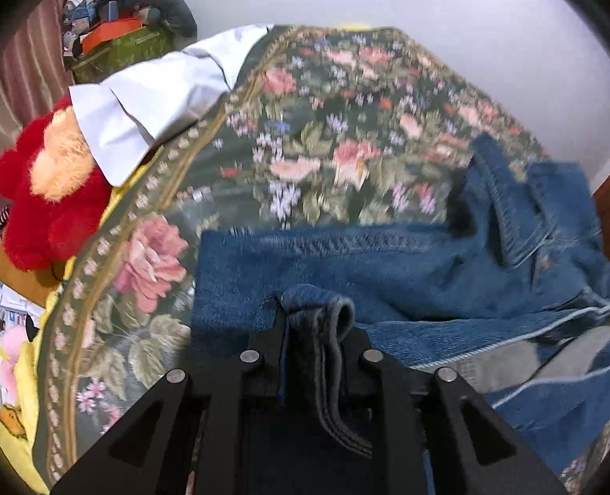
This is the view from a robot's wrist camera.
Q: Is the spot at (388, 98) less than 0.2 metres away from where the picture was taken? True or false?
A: false
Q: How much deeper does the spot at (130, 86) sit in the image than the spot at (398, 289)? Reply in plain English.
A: The spot at (130, 86) is farther by 0.093 metres.
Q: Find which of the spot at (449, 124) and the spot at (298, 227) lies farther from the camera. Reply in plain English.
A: The spot at (449, 124) sits farther back.
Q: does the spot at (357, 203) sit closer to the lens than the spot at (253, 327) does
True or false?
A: false
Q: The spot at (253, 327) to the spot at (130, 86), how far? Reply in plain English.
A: ~0.368 metres
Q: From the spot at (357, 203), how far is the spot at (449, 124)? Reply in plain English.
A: I get 0.302 metres.
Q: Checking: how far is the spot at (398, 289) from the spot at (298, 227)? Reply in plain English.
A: About 0.077 metres, straight-line.
